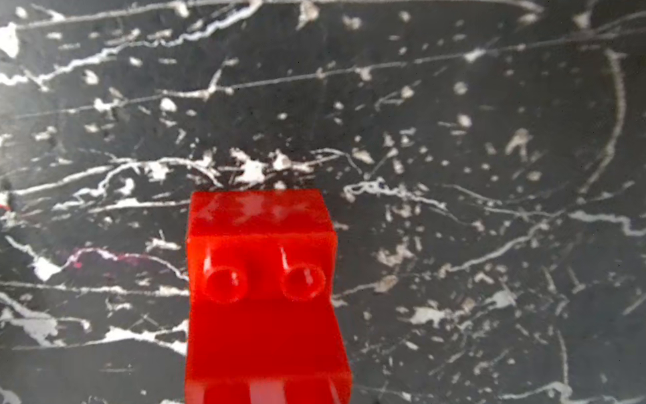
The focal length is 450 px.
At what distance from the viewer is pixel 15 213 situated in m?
0.099

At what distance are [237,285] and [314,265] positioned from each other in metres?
0.016

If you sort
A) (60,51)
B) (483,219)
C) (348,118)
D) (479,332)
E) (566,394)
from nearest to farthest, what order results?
1. (60,51)
2. (348,118)
3. (483,219)
4. (479,332)
5. (566,394)

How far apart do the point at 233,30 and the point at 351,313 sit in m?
0.080

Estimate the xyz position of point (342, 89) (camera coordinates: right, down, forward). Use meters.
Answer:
(0.004, -0.023, 0.102)

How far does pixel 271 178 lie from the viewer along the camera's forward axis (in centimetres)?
10.8

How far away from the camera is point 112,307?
0.382ft

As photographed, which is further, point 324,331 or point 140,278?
point 140,278

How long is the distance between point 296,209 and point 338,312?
0.042 metres

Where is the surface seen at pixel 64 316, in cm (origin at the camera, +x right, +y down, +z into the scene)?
(-7.1, 2.9, 11.5)

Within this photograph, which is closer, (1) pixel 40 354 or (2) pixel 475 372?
(1) pixel 40 354

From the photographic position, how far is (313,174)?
0.110 meters

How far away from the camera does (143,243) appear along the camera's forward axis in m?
0.109

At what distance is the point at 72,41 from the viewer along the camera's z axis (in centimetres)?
8.5

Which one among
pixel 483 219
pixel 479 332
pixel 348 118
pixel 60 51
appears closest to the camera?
pixel 60 51

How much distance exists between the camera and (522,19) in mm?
103

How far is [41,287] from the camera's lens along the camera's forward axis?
10.9 centimetres

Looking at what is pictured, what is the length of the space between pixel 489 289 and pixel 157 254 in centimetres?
9.4

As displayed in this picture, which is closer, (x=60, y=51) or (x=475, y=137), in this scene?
(x=60, y=51)

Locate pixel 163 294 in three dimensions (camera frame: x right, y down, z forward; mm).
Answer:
(-44, 23, 118)

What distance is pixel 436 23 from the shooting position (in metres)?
0.099

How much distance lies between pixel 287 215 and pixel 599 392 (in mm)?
134
